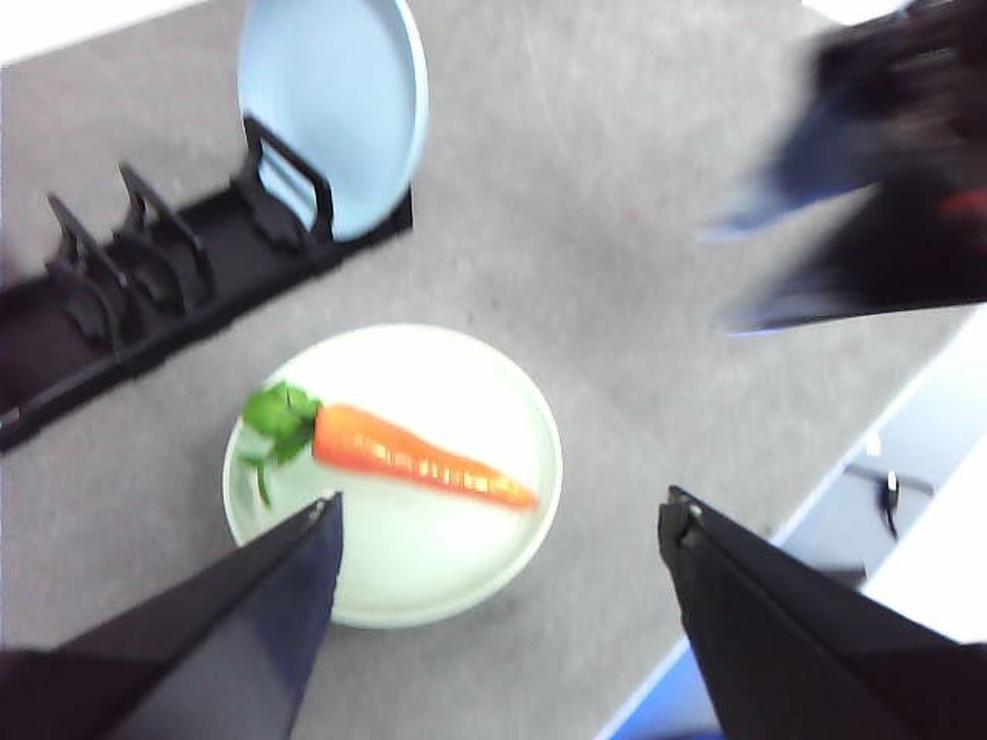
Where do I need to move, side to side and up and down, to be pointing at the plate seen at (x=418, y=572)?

Just 50 mm left and 179 mm down.

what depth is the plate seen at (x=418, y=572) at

About 404 mm.

